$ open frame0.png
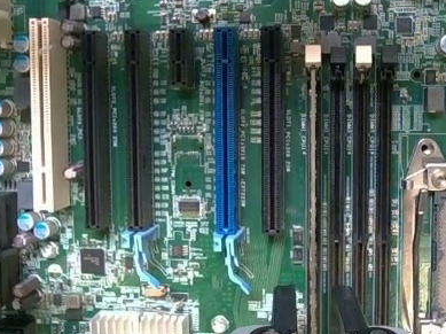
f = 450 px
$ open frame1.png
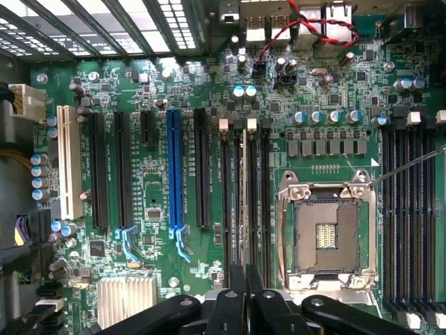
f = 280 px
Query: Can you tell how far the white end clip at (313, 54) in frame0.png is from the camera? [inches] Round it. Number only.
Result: 7
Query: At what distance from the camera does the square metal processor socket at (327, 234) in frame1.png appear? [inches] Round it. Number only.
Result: 8
